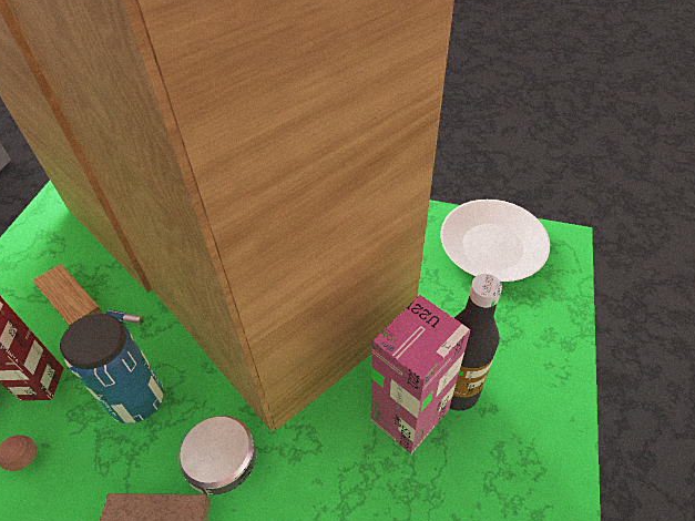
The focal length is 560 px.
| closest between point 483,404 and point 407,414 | Point 407,414 |
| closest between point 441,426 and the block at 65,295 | Point 441,426 |
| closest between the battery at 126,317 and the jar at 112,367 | The jar |
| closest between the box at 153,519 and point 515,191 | The box at 153,519 |
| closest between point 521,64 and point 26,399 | Point 26,399 |
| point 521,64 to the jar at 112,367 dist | 2261 mm |
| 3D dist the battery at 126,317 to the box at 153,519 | 285 mm |
